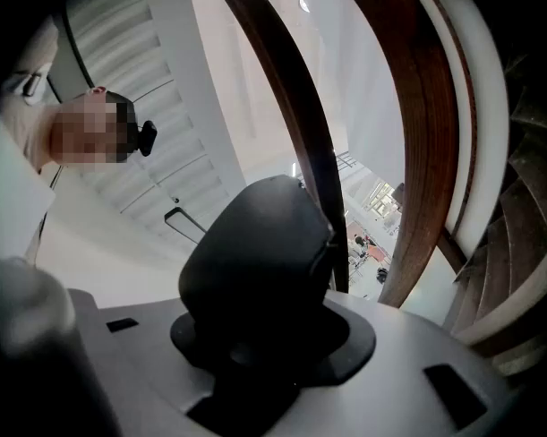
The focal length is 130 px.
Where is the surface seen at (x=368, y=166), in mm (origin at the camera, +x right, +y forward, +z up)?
(1175, 1408, 655)

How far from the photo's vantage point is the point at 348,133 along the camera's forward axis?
1.408 metres

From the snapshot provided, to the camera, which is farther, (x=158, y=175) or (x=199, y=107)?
(x=158, y=175)

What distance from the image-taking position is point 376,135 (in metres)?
1.079

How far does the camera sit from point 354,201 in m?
3.208

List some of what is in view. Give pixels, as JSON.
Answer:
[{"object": "black nozzle", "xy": [251, 262]}]

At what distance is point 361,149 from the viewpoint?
4.527 feet

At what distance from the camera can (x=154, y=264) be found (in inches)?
46.51

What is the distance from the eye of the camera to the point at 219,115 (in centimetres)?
95.8

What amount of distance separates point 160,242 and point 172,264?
13.49 inches

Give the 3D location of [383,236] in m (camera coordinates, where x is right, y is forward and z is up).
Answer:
(2.646, 2.689, -0.438)

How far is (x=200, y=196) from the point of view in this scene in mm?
1539

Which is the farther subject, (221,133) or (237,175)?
(237,175)

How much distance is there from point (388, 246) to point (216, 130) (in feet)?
13.009

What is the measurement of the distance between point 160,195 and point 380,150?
2.434m

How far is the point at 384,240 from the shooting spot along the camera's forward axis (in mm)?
2691

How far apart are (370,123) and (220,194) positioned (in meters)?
1.948
